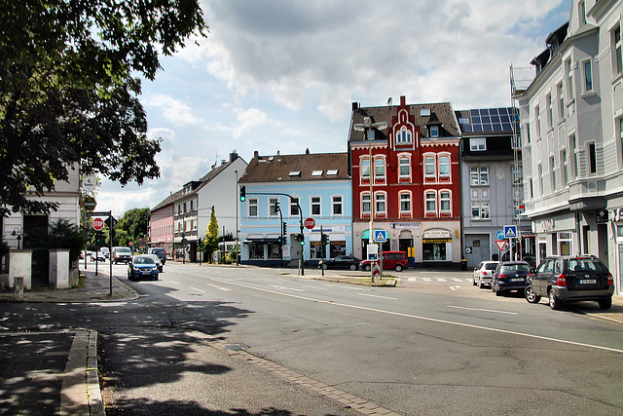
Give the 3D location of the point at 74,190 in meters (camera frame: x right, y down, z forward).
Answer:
(-14.98, -1.11, 32.41)

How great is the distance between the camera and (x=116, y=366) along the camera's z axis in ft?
26.8

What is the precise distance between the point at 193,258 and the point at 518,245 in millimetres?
42886

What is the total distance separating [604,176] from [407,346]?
1481 centimetres

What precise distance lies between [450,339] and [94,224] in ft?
72.4

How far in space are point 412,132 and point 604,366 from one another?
46.3m

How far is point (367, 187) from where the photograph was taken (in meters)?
52.7

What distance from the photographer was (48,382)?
663 cm

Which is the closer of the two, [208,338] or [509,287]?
[208,338]

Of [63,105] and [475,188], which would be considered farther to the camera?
[475,188]

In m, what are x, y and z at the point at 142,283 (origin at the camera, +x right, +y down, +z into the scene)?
(-9.72, 4.32, 29.52)

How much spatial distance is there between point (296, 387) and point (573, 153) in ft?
69.8

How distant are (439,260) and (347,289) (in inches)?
1114

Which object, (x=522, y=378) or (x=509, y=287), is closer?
(x=522, y=378)

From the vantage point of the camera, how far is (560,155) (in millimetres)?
25672

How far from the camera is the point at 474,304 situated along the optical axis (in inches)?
709

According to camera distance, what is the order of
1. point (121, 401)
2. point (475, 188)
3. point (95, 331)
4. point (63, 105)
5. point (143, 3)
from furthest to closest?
point (475, 188) → point (63, 105) → point (95, 331) → point (143, 3) → point (121, 401)

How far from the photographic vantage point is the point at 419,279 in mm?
36062

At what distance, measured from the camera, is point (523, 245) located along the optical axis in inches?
1918

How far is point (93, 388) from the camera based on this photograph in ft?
20.8

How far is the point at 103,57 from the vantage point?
998 cm

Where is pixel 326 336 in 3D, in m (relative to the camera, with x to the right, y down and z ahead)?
(0.32, 2.73, 10.88)

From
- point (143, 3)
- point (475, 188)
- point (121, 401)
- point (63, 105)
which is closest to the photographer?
point (121, 401)
